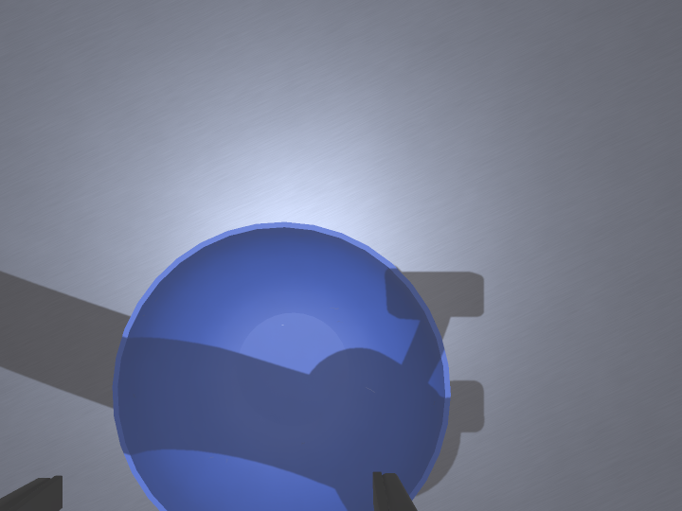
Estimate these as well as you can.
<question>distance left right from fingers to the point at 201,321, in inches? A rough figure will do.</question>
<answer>Left 2 in.</answer>
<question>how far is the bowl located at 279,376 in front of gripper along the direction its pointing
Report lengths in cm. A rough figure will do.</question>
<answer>18 cm.</answer>
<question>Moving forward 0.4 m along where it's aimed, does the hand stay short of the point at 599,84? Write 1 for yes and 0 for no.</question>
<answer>0</answer>
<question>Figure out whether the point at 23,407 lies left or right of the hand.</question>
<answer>Left.</answer>
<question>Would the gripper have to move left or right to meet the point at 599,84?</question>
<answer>Right.</answer>
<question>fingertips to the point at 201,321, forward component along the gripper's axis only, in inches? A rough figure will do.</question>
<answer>7 in.</answer>
